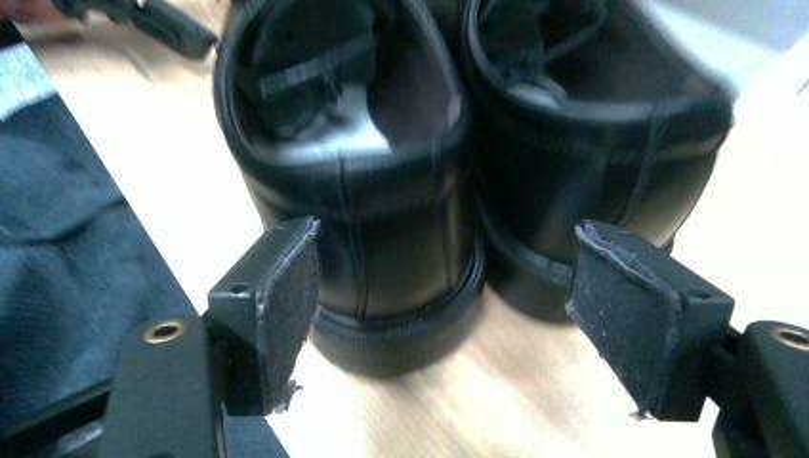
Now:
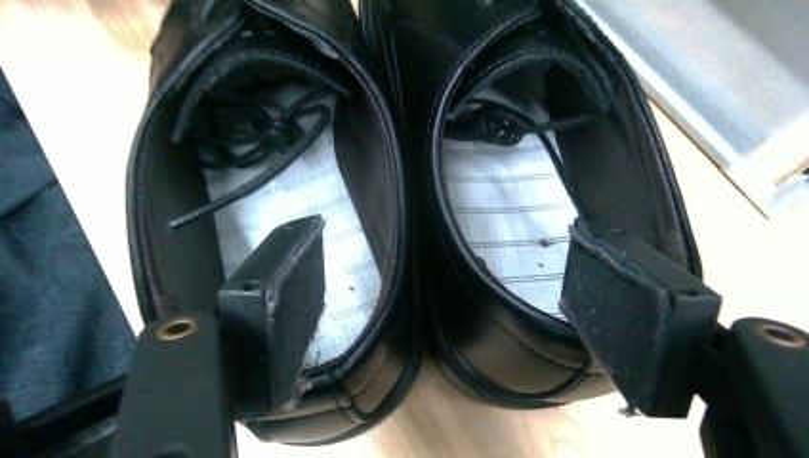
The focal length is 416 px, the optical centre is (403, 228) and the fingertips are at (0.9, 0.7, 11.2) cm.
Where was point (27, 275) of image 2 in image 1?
[80, 289]
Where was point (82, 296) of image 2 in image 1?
[134, 302]
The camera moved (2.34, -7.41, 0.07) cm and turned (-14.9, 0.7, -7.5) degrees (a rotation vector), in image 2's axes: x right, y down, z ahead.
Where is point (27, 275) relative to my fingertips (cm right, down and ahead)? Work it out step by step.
Match in image 1: (80, 289)
Lens distortion: small
Corrected for the turn = (80, 289) rotated by (14.9, -0.7, 7.5) degrees = (71, 137)
Disparity in y = 137 − 275 = -138 px
Pixels from centre = 137 − 228 = -91 px
Depth = (focal length × move down − pixels from centre × move ahead) / disparity = (416 × (-7.41) − (-91) × 0.07) / (-138) = (-3082.56 − (-6.37)) / (-138) = -3076.19 / (-138) = 22.3 cm
Right of the camera ≈ -20.4 cm
Down from the camera ≈ 2.5 cm
Offset = (right, down, depth) − fingertips = (-20.4, 2.5, 22.3) − (0.9, 0.7, 11.2) = (-21.3, 1.8, 11.1) cm
Between the fingers? no
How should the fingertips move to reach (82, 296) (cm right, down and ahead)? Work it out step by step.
Match in image 1: (134, 302)
Lens distortion: small
Corrected for the turn = (134, 302) rotated by (14.9, -0.7, 7.5) degrees = (127, 157)
Disparity in y = 157 − 296 = -139 px
Pixels from centre = 157 − 228 = -71 px
Depth = (focal length × move down − pixels from centre × move ahead) / disparity = (416 × (-7.41) − (-71) × 0.07) / (-139) = (-3082.56 − (-4.97)) / (-139) = -3077.59 / (-139) = 22.1 cm
Right of the camera ≈ -17.2 cm
Down from the camera ≈ 3.7 cm
Offset = (right, down, depth) − fingertips = (-17.2, 3.7, 22.1) − (0.9, 0.7, 11.2) = (-18.1, 3.0, 10.9) cm
Between the fingers? no
